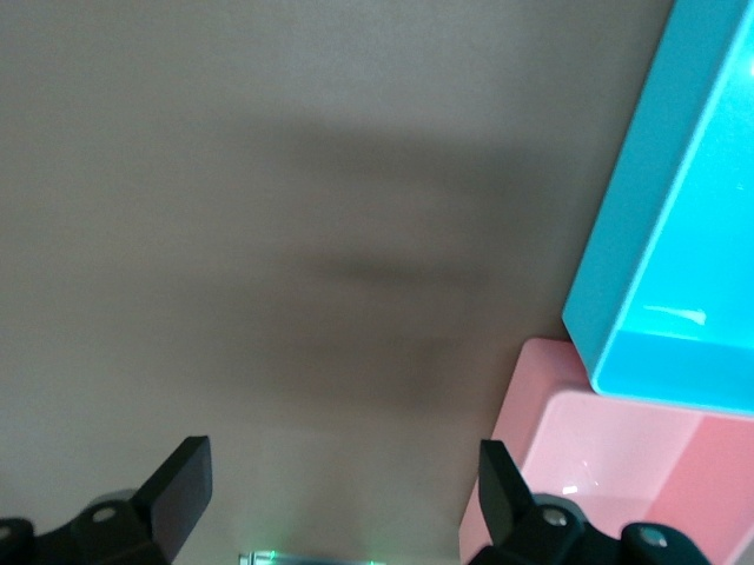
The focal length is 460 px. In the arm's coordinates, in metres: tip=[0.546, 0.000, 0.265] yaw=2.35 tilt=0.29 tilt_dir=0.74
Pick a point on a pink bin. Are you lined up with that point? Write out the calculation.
Pink bin: pixel (555, 436)
Where the gripper would land: (368, 234)
Offset right in the image ≈ 0.204 m
Offset up in the image ≈ -0.234 m
Image right, in the arm's axes = (cos(yaw), sin(yaw)) = (cos(2.35), sin(2.35)) = (-0.703, 0.711)
Image up, in the arm's axes = (-sin(yaw), cos(yaw)) = (-0.711, -0.703)
Move = offset right · image right + offset up · image up = 0.204 · (-0.703, 0.711) + (-0.234) · (-0.711, -0.703) = (0.023, 0.310) m
Target = tip + move = (0.546, 0.000) + (0.023, 0.310) = (0.569, 0.310) m
Length of the move = √(0.023² + 0.310²) = 0.311 m
Lined up (within 0.02 m)? 0.311 ≥ 0.02, so no
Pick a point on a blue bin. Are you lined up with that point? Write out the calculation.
Blue bin: pixel (636, 236)
Where the gripper would land: (368, 234)
Offset right in the image ≈ 0.199 m
Offset up in the image ≈ 0.022 m
Image right, in the arm's axes = (cos(yaw), sin(yaw)) = (cos(2.35), sin(2.35)) = (-0.703, 0.711)
Image up, in the arm's axes = (-sin(yaw), cos(yaw)) = (-0.711, -0.703)
Move = offset right · image right + offset up · image up = 0.199 · (-0.703, 0.711) + 0.022 · (-0.711, -0.703) = (-0.156, 0.126) m
Target = tip + move = (0.546, 0.000) + (-0.156, 0.126) = (0.390, 0.126) m
Length of the move = √((-0.156)² + 0.126²) = 0.201 m
Lined up (within 0.02 m)? 0.201 ≥ 0.02, so no
